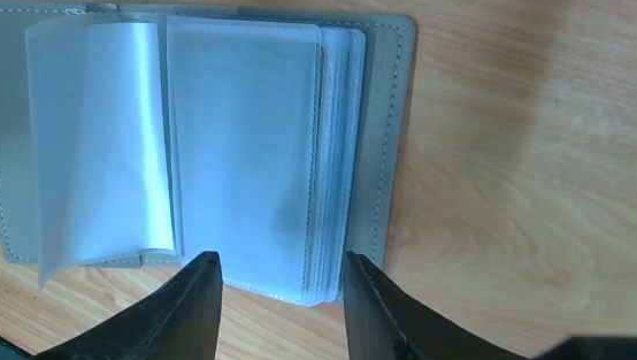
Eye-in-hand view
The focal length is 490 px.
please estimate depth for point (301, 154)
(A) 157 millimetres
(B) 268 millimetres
A
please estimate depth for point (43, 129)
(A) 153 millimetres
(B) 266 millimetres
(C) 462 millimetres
A
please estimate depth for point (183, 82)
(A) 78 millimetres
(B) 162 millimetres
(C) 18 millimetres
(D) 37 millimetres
B
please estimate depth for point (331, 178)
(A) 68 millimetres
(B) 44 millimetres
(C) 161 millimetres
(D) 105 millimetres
C
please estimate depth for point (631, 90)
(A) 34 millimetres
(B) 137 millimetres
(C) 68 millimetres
B
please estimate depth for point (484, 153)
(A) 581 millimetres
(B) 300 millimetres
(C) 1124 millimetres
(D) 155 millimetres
D
